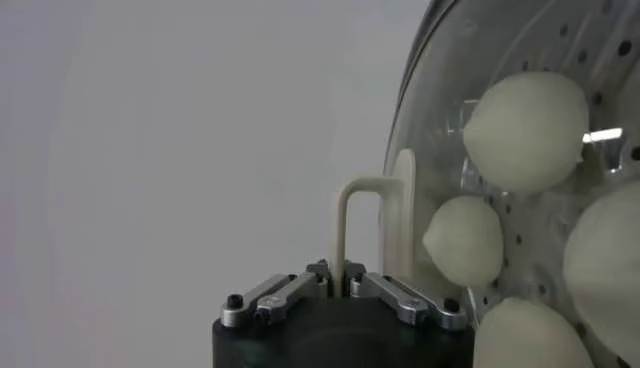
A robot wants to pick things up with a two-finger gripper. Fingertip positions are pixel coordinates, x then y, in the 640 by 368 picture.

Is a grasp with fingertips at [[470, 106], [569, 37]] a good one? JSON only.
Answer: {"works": false, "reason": "slips"}

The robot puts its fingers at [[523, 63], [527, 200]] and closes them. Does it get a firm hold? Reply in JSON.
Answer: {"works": true}

